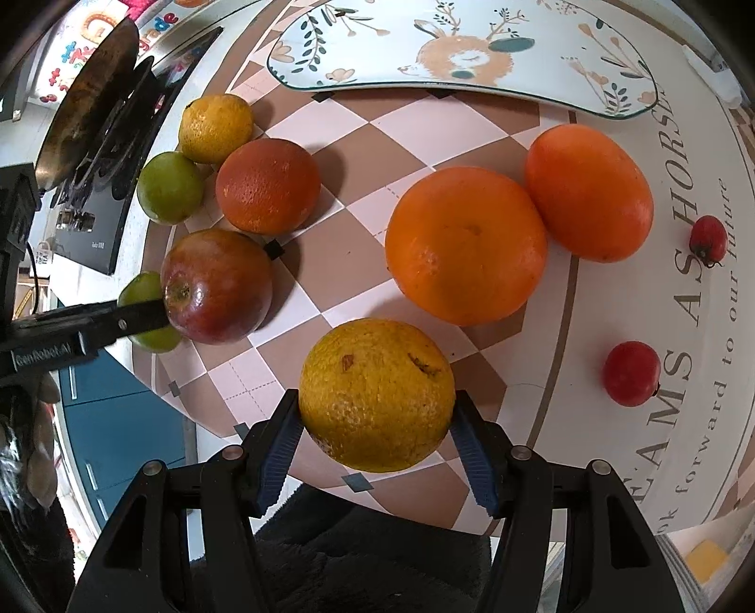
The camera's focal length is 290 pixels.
> Am I right that the yellow citrus fruit at pixel (378,394) is wider than 30 mm? (yes/no)
Yes
> What's the spatial distance between the yellow citrus fruit at pixel (378,394) and the red apple at pixel (217,285)? In mm, please. Number only.
88
> I'd like to know which is nearer the camera: the yellow citrus fruit at pixel (378,394) or the red apple at pixel (217,285).
yellow citrus fruit
